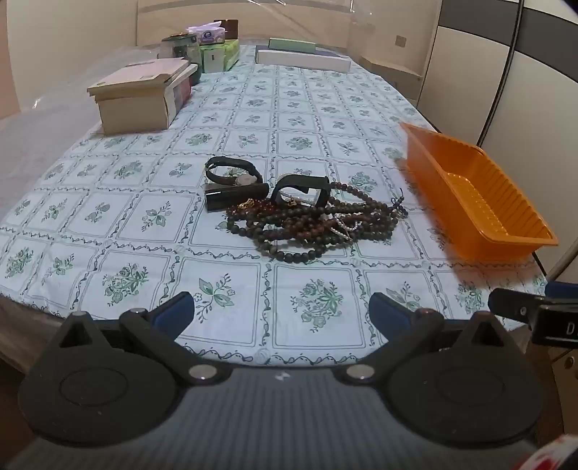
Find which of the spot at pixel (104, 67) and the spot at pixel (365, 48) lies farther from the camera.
the spot at pixel (365, 48)
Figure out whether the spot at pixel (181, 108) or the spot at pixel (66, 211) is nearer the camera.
the spot at pixel (66, 211)
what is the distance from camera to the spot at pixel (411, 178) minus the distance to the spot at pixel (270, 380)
33.8 centimeters
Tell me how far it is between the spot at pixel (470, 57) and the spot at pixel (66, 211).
202.2 centimeters
